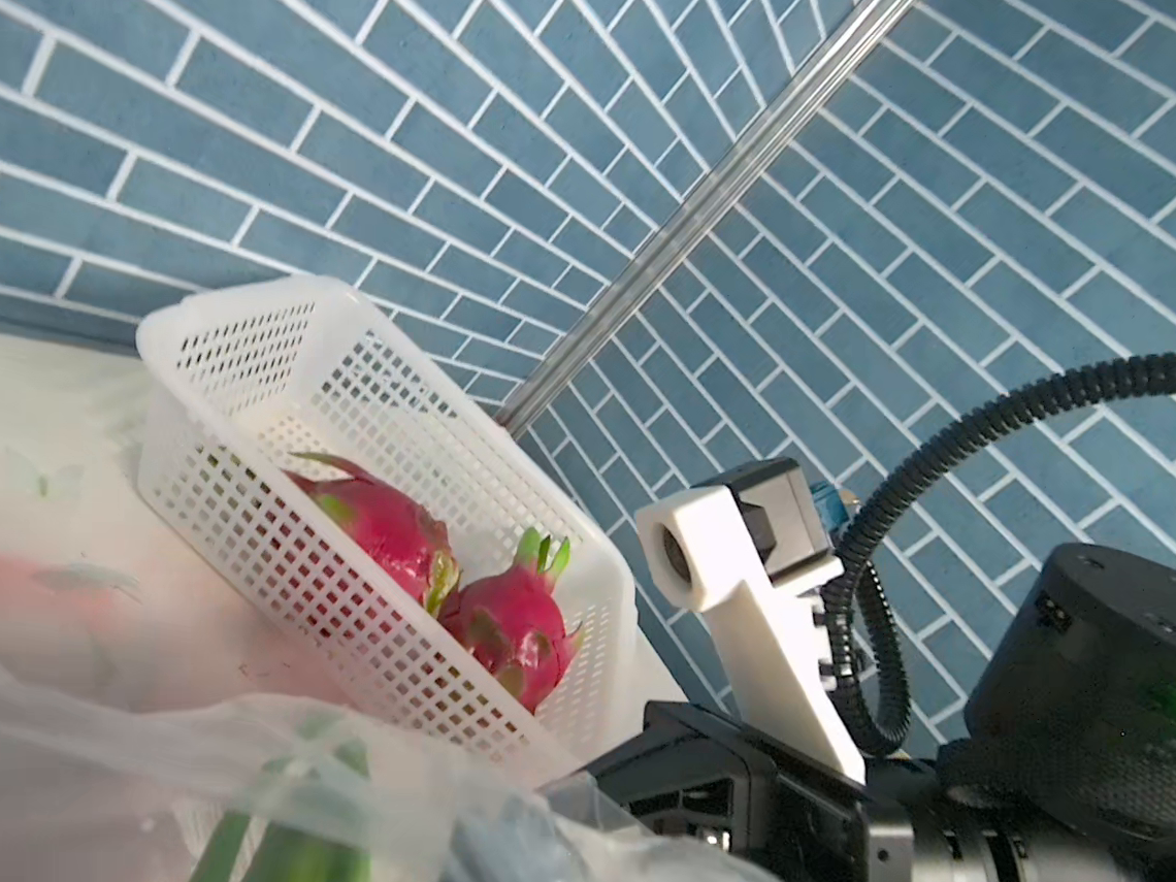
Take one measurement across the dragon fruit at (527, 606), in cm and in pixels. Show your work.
Real size ≈ 7.0 cm
Endpoints: (495, 574), (575, 654)
Size in pixels = √((575 − 495)² + (654 − 574)²) = 113 px
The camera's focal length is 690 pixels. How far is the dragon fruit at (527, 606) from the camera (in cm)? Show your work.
Distance = focal length × real size ÷ size in pixels = 690 × 7.0 ÷ 113 = 42.7 cm
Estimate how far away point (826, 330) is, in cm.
73.0
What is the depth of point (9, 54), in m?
0.359
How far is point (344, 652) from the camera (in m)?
0.401
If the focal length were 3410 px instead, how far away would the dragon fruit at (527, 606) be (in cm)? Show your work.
Distance = focal length × real size ÷ size in pixels = 3410 × 7.0 ÷ 113 = 211.2 cm
